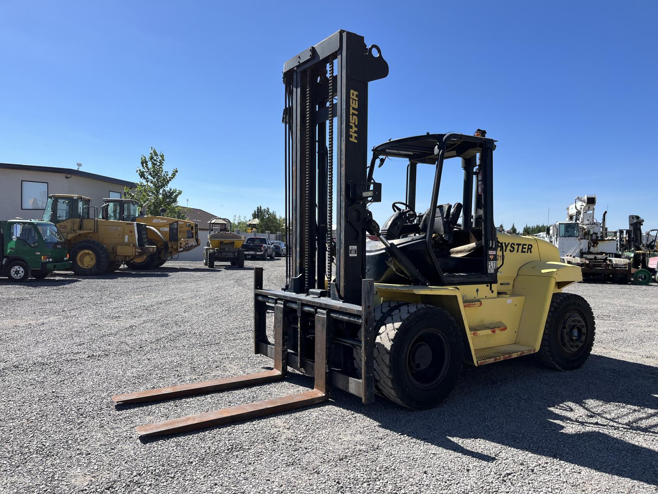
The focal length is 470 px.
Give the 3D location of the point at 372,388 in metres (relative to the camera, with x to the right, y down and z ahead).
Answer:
(0.39, 1.26, 4.15)

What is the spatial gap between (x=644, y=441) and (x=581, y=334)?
2.57 meters

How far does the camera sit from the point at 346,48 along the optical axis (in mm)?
4699

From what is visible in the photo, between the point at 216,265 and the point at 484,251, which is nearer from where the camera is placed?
the point at 484,251

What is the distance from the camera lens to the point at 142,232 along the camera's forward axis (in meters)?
23.0

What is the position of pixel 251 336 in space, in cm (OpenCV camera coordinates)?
(-133, 153, 798)

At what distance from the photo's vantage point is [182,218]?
42500 mm

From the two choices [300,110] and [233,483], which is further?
[300,110]

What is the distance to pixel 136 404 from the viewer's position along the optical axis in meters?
4.64

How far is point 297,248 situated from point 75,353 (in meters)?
3.78

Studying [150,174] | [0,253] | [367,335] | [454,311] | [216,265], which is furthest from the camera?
[150,174]

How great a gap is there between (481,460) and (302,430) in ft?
4.79

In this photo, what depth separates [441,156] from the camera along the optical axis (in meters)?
5.05

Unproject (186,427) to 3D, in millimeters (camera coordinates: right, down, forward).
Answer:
(-1199, 1517, 3916)

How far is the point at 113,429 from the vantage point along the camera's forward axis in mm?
4008

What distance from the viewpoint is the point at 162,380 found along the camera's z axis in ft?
17.8

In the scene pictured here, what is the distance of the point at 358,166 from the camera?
479 cm

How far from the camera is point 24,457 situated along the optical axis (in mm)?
3482

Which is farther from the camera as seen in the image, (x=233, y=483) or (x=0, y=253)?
(x=0, y=253)

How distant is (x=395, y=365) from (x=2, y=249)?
18048 millimetres

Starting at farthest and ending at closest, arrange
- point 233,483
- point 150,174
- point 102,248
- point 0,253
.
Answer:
point 150,174 > point 102,248 > point 0,253 > point 233,483

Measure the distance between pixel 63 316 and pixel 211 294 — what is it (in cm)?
458

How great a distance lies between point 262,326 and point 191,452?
2459 millimetres
